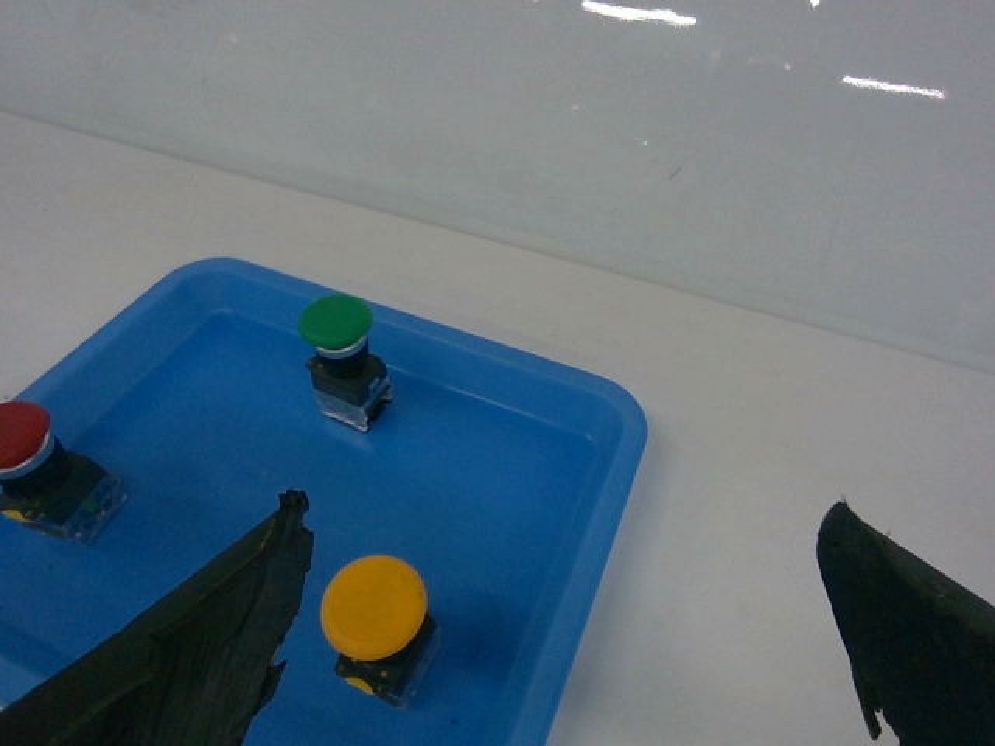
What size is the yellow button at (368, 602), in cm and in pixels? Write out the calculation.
Real size ≈ 3.7 cm
Endpoints: (339, 573), (408, 642)
Size in the image = √((408 - 339)² + (642 - 573)²) = 98 px
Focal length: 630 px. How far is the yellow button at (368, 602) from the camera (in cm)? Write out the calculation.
Depth = focal length · real size / size in the image = 630 · 3.7 / 98 = 23.8 cm
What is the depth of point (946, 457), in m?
0.38
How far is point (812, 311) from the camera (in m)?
0.47
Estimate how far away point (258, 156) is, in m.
0.57
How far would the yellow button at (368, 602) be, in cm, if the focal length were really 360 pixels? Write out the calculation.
Depth = focal length · real size / size in the image = 360 · 3.7 / 98 = 13.6 cm
